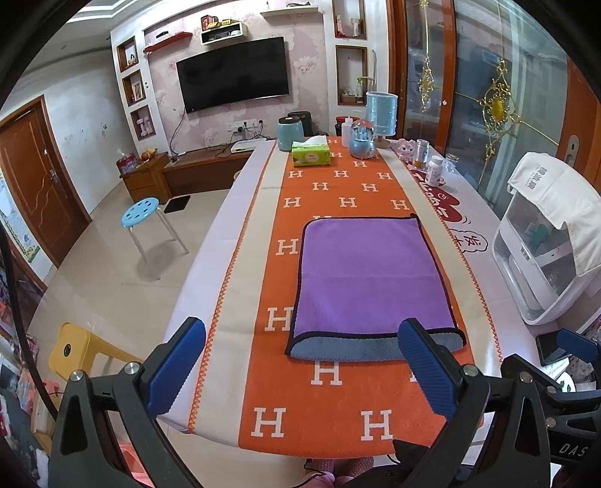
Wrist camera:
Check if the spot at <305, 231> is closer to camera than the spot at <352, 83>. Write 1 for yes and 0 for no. 1
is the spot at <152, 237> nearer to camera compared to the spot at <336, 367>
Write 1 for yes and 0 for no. 0
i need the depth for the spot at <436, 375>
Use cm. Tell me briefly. Maybe 7 cm.
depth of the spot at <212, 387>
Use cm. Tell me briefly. 30 cm, roughly.
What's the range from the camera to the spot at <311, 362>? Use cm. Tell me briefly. 32 cm from the camera.
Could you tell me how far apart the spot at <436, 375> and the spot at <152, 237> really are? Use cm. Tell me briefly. About 227 cm apart.
